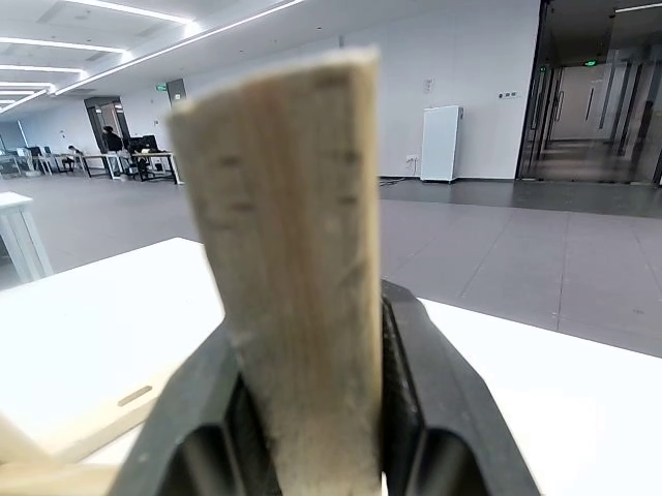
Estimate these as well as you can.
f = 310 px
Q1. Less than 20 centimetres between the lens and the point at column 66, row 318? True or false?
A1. false

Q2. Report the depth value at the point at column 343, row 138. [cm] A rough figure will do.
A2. Roughly 5 centimetres from the viewpoint.

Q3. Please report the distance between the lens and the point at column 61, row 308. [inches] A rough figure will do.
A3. Roughly 19 inches.

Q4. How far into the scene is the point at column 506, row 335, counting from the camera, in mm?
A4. The camera is 369 millimetres from the point at column 506, row 335.

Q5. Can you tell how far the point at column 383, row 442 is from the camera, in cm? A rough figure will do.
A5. About 6 centimetres from the camera.

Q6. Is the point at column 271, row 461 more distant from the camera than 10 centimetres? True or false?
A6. false

